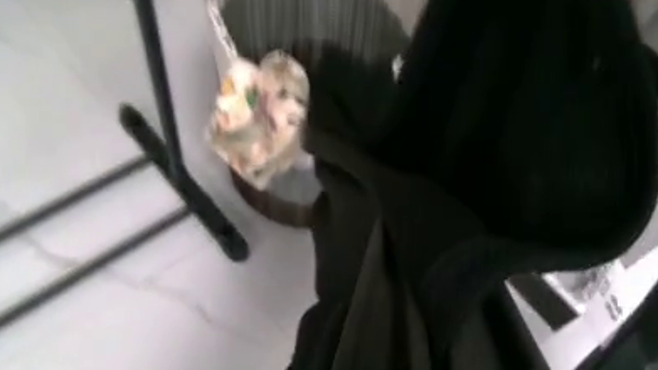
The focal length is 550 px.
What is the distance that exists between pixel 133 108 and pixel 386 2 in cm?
54.1

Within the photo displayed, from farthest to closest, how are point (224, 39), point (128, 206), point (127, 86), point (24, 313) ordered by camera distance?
1. point (127, 86)
2. point (128, 206)
3. point (24, 313)
4. point (224, 39)

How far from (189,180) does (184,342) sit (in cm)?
29.9

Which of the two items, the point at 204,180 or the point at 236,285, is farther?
the point at 204,180

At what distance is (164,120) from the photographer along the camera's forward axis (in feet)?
3.009

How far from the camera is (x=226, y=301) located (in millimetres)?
962

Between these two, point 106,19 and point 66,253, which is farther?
point 106,19

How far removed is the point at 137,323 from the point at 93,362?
0.087 m

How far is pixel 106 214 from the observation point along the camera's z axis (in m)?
1.031

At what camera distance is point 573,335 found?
988mm

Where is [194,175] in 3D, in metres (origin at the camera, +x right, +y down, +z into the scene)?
(-0.259, -0.016, 1.102)

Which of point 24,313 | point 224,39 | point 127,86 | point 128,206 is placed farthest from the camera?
point 127,86

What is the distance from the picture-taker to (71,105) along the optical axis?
3.814 feet

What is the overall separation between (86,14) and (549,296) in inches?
45.98

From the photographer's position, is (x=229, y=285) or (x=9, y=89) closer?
(x=229, y=285)

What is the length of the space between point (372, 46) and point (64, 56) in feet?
2.186

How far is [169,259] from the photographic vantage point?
994 mm

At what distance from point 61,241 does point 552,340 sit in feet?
2.982

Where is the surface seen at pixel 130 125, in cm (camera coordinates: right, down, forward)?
(-38.7, -11.5, 112.3)

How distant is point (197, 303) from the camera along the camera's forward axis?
95.4 centimetres

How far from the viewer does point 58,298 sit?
3.052 ft

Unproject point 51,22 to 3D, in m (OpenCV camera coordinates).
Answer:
(-0.606, -0.354, 1.281)

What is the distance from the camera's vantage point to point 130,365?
882 mm
